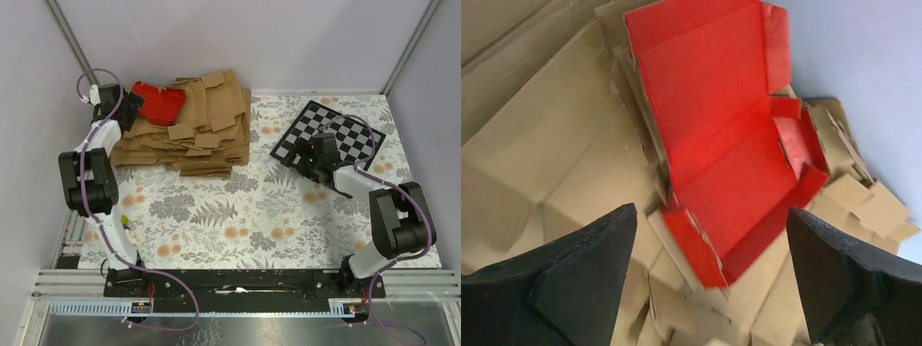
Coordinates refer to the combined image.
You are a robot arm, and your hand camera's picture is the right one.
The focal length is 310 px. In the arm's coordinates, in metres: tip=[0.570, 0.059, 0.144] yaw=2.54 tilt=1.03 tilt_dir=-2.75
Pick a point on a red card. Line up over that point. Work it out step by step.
Red card: pixel (719, 138)
Going straight down, the gripper lands at: (628, 196)
Gap right in the picture ≈ 0.073 m
Gap up in the picture ≈ 0.043 m
Picture right, in the arm's axes = (cos(yaw), sin(yaw)) = (cos(2.54), sin(2.54)) = (-0.824, 0.566)
Picture up, in the arm's axes = (-sin(yaw), cos(yaw)) = (-0.566, -0.824)
Move = gap right × picture right + gap up × picture up = 0.073 × (-0.824, 0.566) + 0.043 × (-0.566, -0.824) = (-0.084, 0.006) m
Goal = tip + move = (0.570, 0.059) + (-0.084, 0.006) = (0.486, 0.065) m
Length of the move = √((-0.084)² + 0.006²) = 0.084 m
Lined up to begin with (within 0.02 m)? 0.084 ≥ 0.02, so no
